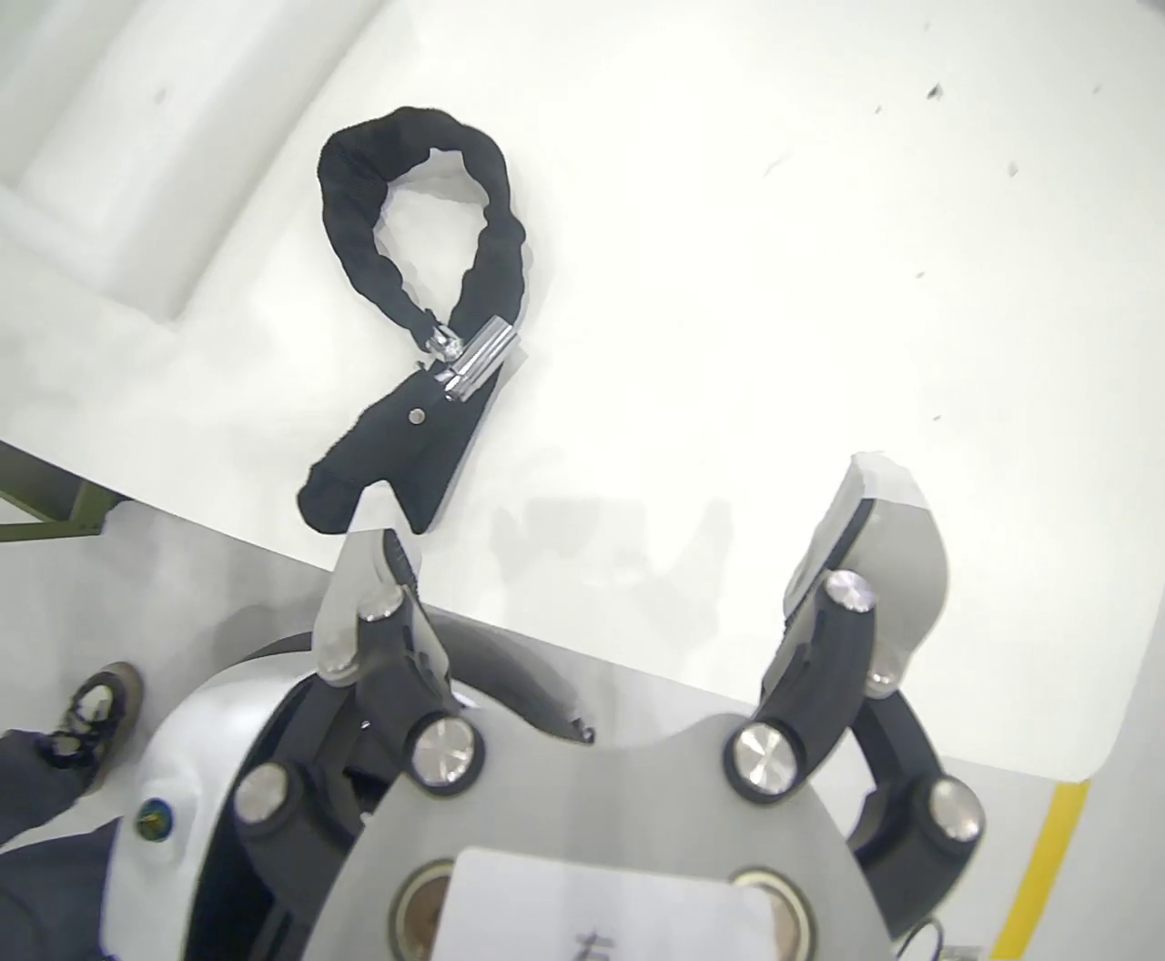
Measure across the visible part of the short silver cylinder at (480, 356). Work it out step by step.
True span ≈ 4.7 cm
Opposite edges: (446, 394), (511, 324)
Span in pixels = √((511 - 446)² + (394 - 324)²) = 96 px
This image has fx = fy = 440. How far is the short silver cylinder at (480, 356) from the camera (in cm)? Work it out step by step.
Distance from the camera = focal length × true span / span in pixels = 440 × 4.7 / 96 = 21.5 cm
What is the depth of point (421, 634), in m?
0.09
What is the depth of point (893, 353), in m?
0.25
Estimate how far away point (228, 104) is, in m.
0.20
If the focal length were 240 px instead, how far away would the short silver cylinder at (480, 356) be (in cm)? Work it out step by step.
Distance from the camera = focal length × true span / span in pixels = 240 × 4.7 / 96 = 11.8 cm
